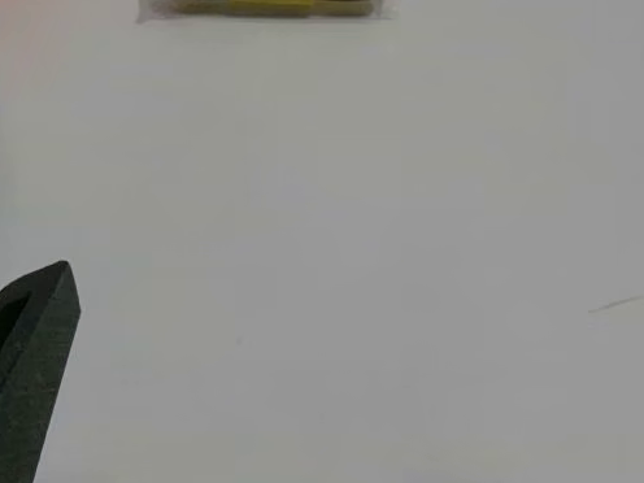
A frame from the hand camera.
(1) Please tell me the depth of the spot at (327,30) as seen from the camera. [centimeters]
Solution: I'd say 43.5 centimeters.
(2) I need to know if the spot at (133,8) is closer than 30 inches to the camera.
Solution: yes
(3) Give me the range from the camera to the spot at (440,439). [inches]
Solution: Approximately 9.1 inches.
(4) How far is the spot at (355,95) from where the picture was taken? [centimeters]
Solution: Roughly 38.5 centimeters from the viewpoint.
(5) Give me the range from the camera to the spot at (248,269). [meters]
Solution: Around 0.288 meters.
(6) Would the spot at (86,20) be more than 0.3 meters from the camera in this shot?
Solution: yes
